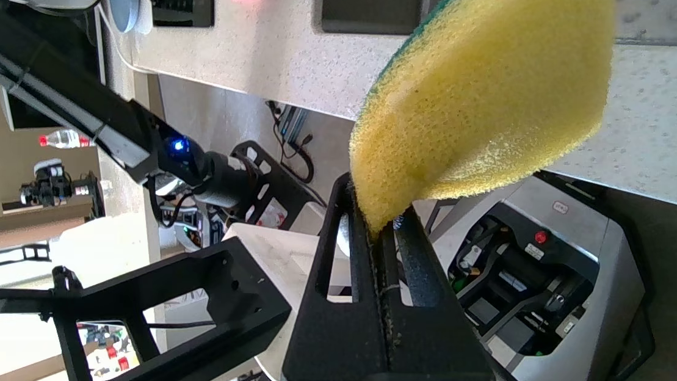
Question: Between the point at (63, 193) and the point at (615, 254), what's the distance? (in millimetres)
Answer: 2406

Question: What distance separates the point at (262, 175) from the camera? (in millimetres)
Answer: 680

Question: hey which is further back, the point at (275, 330) or the point at (63, 193)
Answer: point at (63, 193)

Question: I need to know: is the point at (547, 262) over 2000 millimeters from the camera?
Answer: nope

Question: Work out whether the point at (646, 130) or the point at (615, 254) is the more distant one.
Answer: point at (615, 254)

Question: How far does the point at (173, 69) lie from the point of view of this shot? (in millimetres)
Answer: 896

